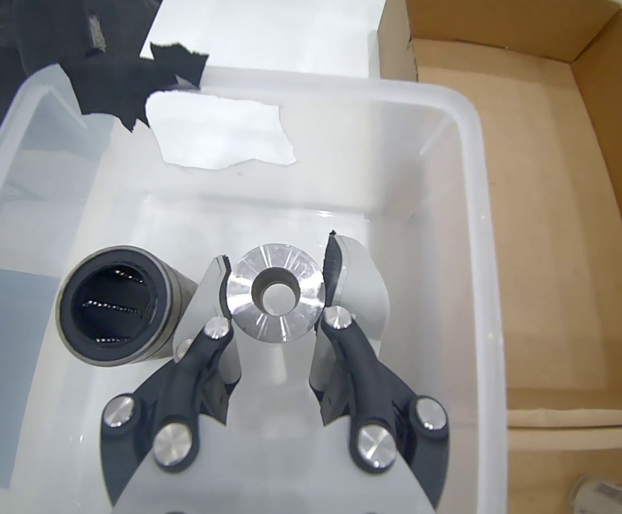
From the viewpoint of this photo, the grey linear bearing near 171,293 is 0.11 m away.
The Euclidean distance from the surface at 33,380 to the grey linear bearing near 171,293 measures 0.14 m.
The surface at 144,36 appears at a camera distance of 0.31 m.
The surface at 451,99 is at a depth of 0.11 m.
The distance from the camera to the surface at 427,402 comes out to 0.07 m.
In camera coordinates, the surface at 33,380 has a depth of 0.15 m.
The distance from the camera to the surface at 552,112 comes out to 0.25 m.
